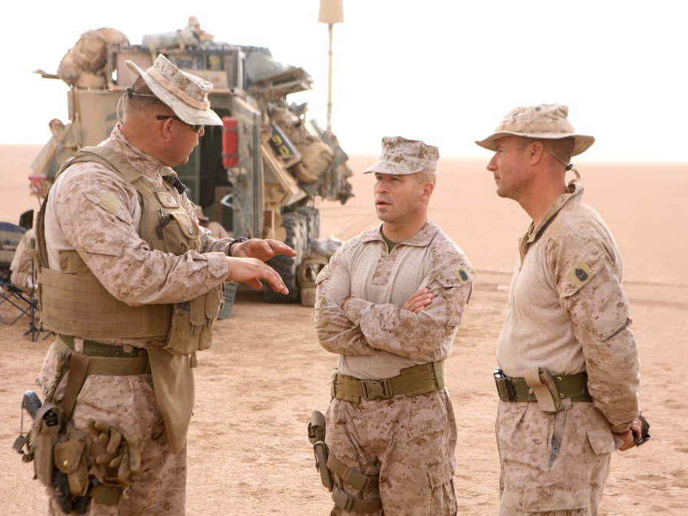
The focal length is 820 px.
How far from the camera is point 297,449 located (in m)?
5.57

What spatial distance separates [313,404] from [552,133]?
4095 mm

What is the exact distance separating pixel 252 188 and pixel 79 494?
680cm

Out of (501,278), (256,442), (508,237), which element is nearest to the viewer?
(256,442)

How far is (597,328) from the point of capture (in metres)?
2.77

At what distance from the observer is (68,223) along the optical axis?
10.1ft

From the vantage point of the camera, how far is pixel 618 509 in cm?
471

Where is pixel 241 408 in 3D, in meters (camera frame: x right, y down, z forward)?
(-0.80, 1.19, 6.45)

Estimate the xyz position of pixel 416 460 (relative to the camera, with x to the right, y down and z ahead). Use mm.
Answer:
(301, 838, 3396)

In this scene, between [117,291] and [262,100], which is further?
[262,100]

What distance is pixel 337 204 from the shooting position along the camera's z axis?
102ft

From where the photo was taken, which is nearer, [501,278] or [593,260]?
[593,260]

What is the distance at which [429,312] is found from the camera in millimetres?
3385

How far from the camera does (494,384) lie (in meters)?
7.28

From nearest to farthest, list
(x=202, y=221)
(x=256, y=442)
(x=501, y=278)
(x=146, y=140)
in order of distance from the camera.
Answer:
(x=146, y=140) < (x=256, y=442) < (x=202, y=221) < (x=501, y=278)

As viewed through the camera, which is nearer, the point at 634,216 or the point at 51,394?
the point at 51,394

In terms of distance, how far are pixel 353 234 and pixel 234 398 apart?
14.3 metres

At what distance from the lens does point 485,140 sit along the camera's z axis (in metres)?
3.09

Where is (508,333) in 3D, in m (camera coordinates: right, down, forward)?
(0.61, 0.28, 3.06)

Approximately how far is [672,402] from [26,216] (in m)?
7.70

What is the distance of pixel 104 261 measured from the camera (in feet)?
9.93

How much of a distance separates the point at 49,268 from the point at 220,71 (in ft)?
25.5

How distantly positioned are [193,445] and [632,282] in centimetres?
1024
